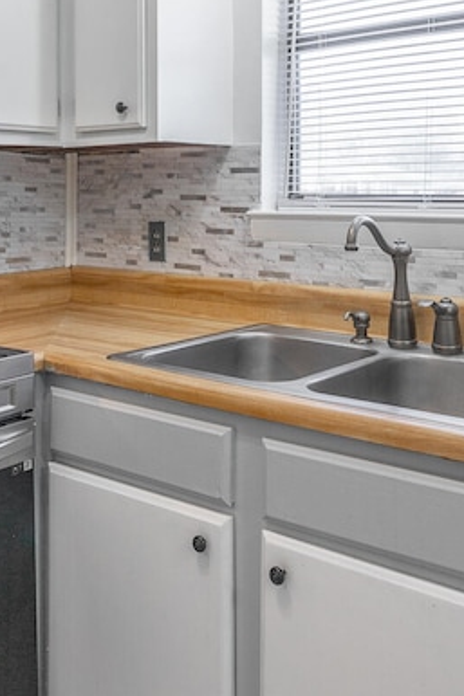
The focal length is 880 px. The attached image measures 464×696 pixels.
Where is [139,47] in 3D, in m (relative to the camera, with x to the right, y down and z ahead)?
(-0.23, -0.75, 2.10)

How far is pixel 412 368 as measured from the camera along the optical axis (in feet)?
6.18

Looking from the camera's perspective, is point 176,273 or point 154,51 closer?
point 154,51

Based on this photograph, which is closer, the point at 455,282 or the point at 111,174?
the point at 455,282

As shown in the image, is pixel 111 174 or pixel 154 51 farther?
pixel 111 174

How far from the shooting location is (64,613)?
1.90 m

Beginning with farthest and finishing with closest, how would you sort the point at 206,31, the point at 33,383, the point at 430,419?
the point at 206,31 > the point at 33,383 > the point at 430,419

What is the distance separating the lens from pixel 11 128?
217 centimetres

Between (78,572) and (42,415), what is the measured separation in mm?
318

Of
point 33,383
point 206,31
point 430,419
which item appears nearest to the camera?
point 430,419

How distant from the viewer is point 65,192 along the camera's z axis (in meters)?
2.66

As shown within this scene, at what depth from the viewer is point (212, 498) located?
63.3 inches

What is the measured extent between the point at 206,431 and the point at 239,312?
0.75m

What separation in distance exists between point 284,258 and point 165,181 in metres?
0.46

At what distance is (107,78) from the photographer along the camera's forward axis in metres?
2.18

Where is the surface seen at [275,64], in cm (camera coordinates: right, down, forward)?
(12, -78, 232)

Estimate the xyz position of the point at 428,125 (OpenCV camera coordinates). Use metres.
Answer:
(0.48, -0.55, 2.11)

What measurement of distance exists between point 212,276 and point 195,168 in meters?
0.31

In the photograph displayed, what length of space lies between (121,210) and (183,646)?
1.31 meters

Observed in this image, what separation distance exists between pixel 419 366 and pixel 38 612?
3.09 ft

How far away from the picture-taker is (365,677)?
1.44 meters

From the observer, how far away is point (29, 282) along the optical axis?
2.54 m

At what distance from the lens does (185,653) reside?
169 centimetres
